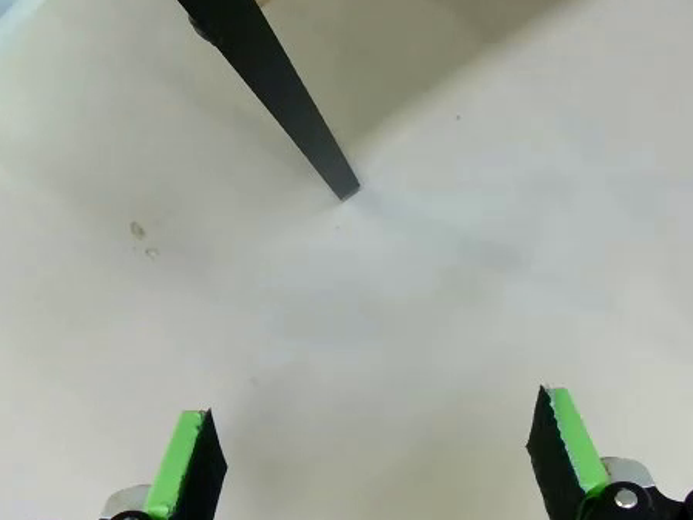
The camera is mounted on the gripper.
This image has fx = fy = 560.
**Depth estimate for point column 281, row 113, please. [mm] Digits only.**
144

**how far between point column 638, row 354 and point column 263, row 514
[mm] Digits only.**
182

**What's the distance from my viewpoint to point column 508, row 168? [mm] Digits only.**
236

